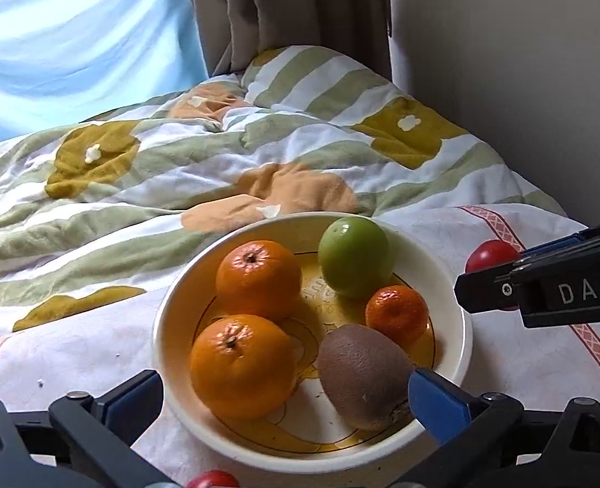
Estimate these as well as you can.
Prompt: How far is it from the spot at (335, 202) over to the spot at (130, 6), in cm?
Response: 107.8 cm.

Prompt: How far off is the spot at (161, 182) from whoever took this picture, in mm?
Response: 754 mm.

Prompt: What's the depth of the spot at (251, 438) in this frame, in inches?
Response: 8.5 in.

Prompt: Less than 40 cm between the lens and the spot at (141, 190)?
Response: No.

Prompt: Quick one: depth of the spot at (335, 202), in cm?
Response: 67.7 cm.

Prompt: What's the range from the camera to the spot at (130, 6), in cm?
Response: 115.2 cm.

